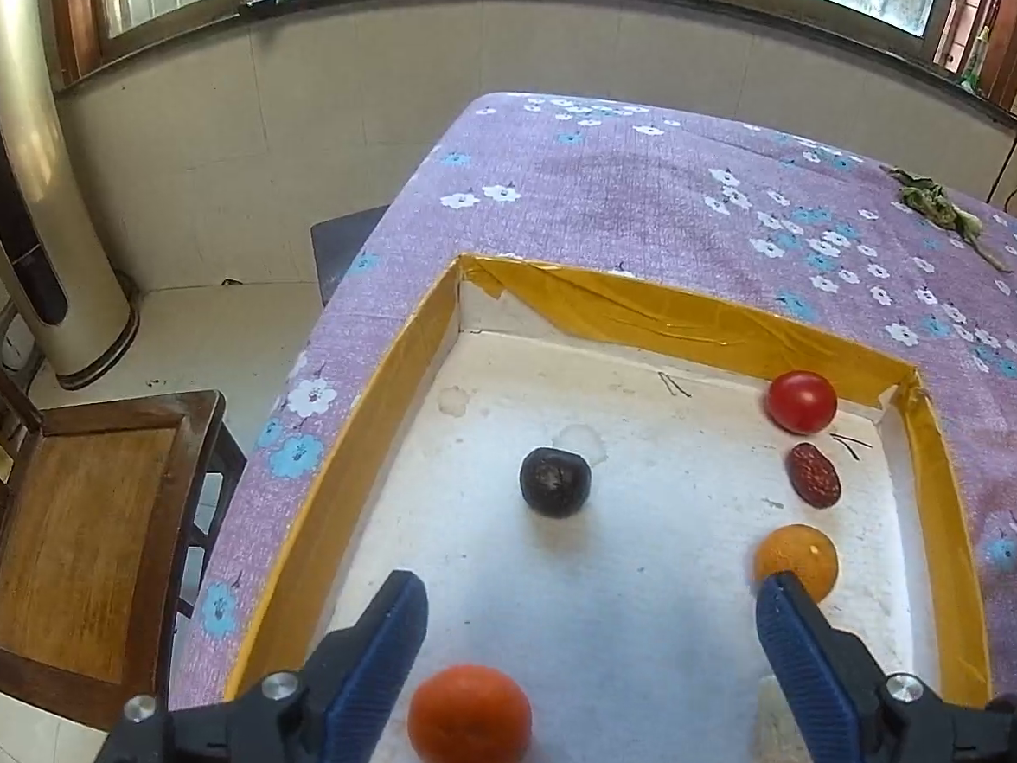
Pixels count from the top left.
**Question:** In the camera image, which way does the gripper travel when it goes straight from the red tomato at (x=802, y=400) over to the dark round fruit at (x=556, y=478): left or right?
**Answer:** Left

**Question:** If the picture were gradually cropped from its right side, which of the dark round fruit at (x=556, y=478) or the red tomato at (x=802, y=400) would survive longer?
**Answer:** The dark round fruit

